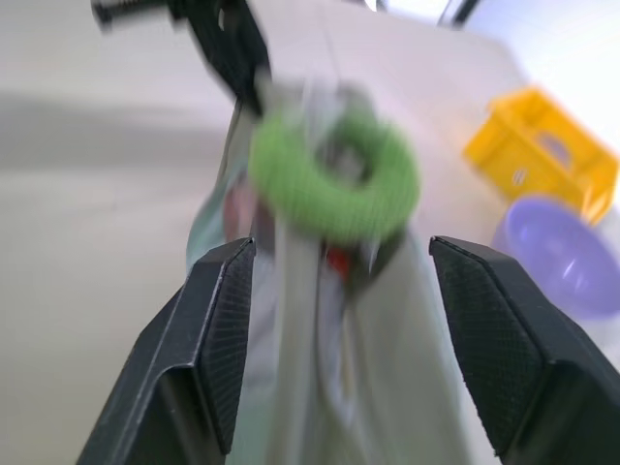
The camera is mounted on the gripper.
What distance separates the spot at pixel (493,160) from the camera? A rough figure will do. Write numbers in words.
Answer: Forty-eight centimetres.
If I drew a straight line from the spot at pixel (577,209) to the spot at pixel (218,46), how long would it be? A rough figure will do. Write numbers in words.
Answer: Forty-three centimetres.
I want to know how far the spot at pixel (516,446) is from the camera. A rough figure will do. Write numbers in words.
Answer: Seven centimetres.
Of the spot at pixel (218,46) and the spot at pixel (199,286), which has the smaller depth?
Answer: The spot at pixel (199,286).
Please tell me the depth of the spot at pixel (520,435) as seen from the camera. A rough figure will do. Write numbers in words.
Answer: Six centimetres.
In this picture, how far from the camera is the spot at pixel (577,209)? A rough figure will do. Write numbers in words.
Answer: Forty-three centimetres.
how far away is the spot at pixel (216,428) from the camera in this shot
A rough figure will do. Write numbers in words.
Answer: Seven centimetres.
